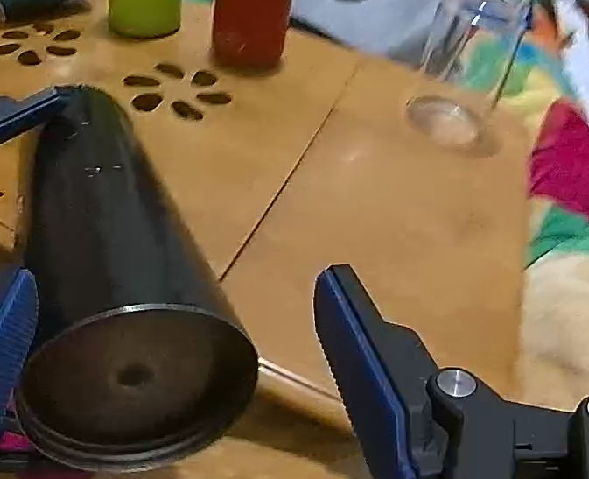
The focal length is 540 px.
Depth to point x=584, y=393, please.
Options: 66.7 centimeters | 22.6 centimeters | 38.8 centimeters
38.8 centimeters
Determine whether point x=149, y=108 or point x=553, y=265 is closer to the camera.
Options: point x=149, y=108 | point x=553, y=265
point x=149, y=108
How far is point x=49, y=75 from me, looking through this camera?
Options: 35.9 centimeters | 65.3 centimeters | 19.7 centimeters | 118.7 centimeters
35.9 centimeters
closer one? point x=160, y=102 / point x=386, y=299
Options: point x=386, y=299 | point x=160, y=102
point x=386, y=299
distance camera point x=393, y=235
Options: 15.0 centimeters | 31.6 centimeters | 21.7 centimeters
31.6 centimeters
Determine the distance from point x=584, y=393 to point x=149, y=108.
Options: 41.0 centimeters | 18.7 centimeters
41.0 centimeters
